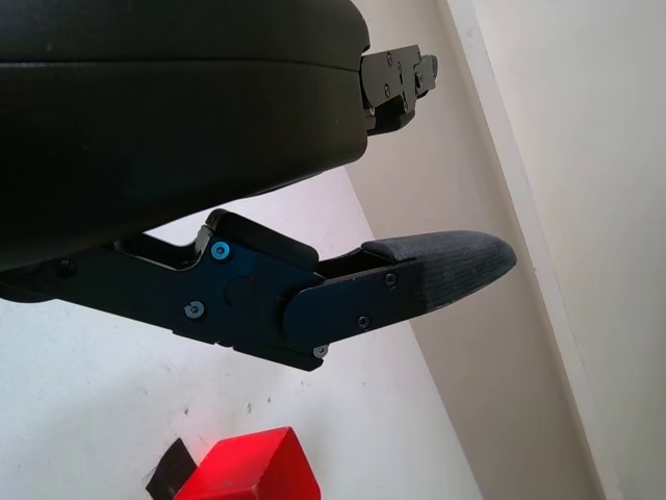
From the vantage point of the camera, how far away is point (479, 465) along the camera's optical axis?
62.9 centimetres

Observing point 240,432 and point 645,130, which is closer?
point 240,432

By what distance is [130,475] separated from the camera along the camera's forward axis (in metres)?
0.153

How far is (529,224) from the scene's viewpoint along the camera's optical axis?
0.482m

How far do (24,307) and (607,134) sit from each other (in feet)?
1.869

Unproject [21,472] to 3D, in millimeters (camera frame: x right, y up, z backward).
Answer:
(-95, -69, -124)

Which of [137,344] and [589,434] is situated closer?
[137,344]

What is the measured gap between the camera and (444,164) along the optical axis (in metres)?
0.484

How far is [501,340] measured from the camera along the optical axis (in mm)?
549

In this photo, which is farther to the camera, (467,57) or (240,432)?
(467,57)

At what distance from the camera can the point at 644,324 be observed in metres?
0.557

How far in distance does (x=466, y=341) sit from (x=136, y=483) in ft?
1.569

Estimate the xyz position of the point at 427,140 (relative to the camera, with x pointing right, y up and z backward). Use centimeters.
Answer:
(11.1, 12.4, -47.7)

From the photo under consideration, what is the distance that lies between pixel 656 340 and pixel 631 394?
0.095m

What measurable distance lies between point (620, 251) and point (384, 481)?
0.421 metres

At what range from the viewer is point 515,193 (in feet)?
1.550

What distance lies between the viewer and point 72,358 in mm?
148

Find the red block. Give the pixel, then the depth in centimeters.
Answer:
(251, 469), 16.3 centimeters
